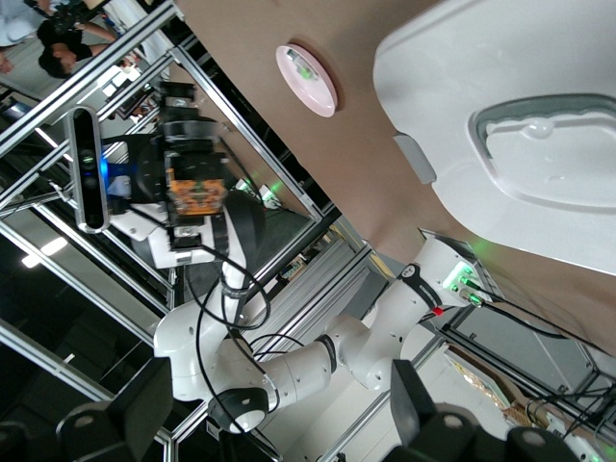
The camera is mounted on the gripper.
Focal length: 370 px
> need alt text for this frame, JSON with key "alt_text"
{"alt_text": "Tilted wrist-camera view of a robot arm with trailing black cables beside a brown work surface, with a metal frame behind"}
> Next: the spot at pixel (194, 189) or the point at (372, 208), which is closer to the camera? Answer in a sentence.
Between the point at (372, 208) and the spot at pixel (194, 189), the nearer to the camera turns out to be the spot at pixel (194, 189).
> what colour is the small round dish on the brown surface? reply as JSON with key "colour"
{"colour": "pink"}
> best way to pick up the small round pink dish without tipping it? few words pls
grip the rim gently, keep it level
